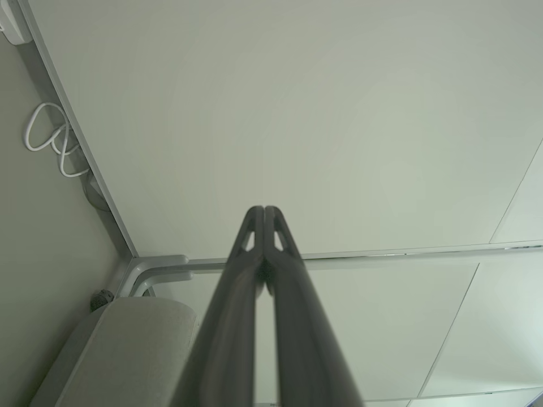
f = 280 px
point (317, 240) depth ... 0.86 m
Distance (point (6, 241), point (5, 176)) ... 0.13 m
depth to point (6, 241) ... 0.53 m
